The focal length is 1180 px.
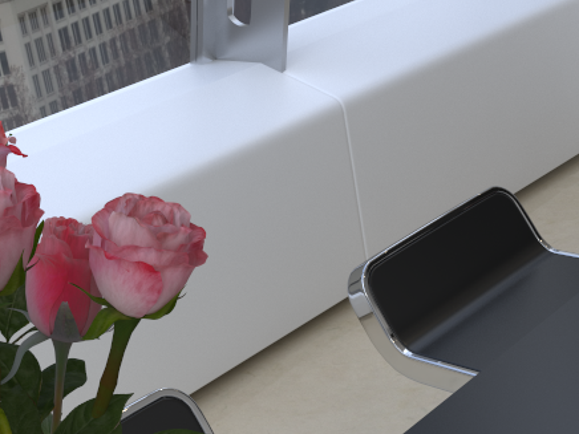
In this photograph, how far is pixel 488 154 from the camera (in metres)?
3.94

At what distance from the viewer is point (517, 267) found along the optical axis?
1.90 m

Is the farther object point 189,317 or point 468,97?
point 468,97

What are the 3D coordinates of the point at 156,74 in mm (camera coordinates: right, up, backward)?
(-408, 434, -3562)

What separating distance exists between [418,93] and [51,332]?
122 inches

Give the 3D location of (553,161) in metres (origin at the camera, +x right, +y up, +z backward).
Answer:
(0.93, 0.20, -4.24)

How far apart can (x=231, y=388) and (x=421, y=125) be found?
103 cm

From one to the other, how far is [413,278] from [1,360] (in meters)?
1.20

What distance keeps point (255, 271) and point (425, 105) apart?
0.84m

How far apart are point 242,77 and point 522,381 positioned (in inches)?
87.3

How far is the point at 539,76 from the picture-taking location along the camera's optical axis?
4104mm

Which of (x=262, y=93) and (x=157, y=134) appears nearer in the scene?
(x=157, y=134)

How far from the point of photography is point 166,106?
328 centimetres

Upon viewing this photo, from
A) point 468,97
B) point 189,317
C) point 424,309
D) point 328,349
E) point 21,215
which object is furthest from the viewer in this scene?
point 468,97

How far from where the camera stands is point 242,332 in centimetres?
323

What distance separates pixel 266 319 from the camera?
329cm

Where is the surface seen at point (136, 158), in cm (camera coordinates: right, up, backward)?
(-40, 15, -303)

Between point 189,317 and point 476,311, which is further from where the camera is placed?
point 189,317

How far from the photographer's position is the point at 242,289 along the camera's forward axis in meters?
3.21

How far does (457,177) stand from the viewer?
151 inches

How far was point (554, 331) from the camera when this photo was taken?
147cm

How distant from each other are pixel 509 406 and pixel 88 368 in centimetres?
171

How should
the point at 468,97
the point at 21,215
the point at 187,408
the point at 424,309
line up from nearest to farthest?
1. the point at 21,215
2. the point at 187,408
3. the point at 424,309
4. the point at 468,97
